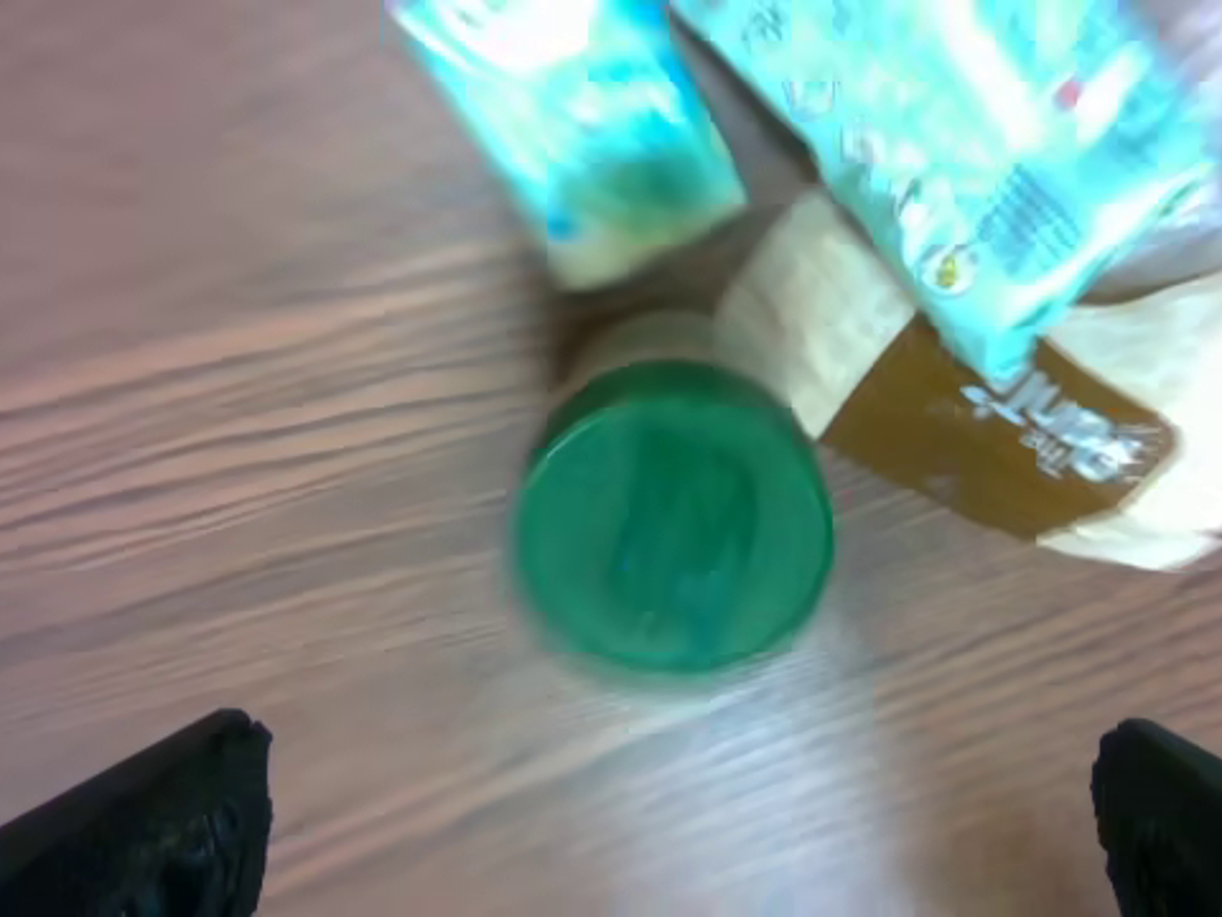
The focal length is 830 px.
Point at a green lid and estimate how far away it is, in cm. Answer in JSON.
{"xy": [673, 510], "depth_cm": 17.2}
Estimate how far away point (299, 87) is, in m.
0.22
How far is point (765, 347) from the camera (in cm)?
24.0
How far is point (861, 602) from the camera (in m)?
0.27
